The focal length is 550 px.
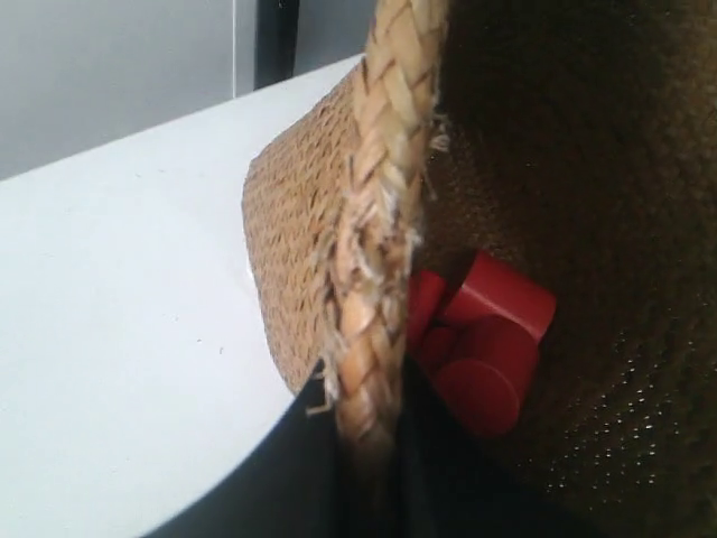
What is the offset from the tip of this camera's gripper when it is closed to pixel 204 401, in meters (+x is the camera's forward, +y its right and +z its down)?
(0.322, -0.123, 0.094)

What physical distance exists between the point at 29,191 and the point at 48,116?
0.090m

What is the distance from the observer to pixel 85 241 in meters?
0.533

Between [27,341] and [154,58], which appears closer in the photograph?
[27,341]

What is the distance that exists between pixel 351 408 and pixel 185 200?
0.547 meters

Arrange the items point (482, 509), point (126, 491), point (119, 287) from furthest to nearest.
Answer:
point (119, 287) → point (126, 491) → point (482, 509)

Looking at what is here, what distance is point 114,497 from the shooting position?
0.387 meters

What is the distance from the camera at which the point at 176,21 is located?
0.656 metres

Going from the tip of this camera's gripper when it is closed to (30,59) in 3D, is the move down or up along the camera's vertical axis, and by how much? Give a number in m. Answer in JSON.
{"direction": "up", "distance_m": 0.215}

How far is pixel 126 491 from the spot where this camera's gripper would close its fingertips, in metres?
0.346

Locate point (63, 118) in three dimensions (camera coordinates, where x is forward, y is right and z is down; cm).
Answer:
(61.4, -32.3, -13.9)

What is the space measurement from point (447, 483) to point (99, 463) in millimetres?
404

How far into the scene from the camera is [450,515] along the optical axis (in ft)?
0.207

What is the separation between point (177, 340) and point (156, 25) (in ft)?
1.245

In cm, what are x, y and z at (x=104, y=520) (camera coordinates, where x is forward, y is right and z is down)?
(37.6, -17.0, 18.7)

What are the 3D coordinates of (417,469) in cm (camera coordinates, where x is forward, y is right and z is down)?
(7.4, 0.8, 3.0)

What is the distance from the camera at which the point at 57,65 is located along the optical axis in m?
0.578

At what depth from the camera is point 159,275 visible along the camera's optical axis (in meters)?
0.519

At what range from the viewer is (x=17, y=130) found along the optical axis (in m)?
0.583

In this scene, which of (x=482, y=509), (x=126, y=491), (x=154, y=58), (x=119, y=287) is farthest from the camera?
(x=154, y=58)

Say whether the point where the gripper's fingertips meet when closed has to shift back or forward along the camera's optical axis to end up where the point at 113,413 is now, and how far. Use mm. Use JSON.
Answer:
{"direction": "forward", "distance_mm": 306}

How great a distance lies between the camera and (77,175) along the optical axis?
23.32 inches

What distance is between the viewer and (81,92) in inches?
24.12

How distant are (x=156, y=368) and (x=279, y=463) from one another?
0.418 m

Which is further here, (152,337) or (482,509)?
(152,337)

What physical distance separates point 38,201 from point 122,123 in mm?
160

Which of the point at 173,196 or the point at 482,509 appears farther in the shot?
the point at 173,196
